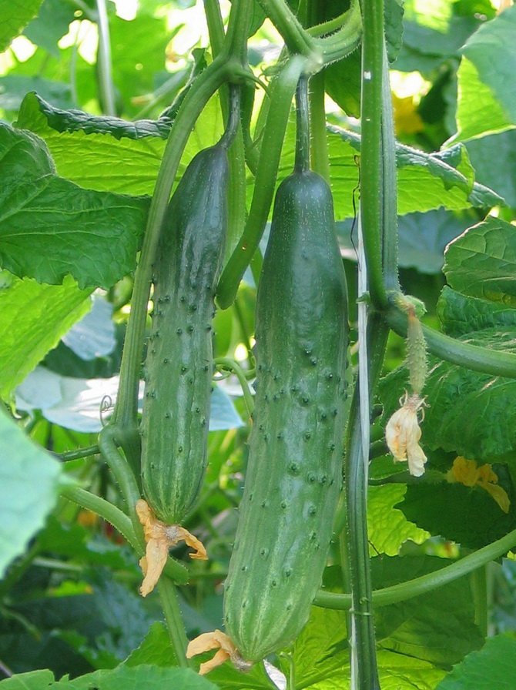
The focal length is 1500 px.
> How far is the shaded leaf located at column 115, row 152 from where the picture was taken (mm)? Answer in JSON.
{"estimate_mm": 656}
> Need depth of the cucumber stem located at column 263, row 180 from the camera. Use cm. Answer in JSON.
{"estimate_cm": 53.5}
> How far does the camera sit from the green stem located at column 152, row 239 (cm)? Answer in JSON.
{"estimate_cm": 56.7}
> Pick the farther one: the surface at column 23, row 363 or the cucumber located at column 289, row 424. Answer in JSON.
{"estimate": "surface at column 23, row 363"}
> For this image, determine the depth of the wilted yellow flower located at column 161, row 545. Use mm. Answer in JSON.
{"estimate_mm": 531}
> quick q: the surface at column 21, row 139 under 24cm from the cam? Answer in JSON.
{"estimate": false}
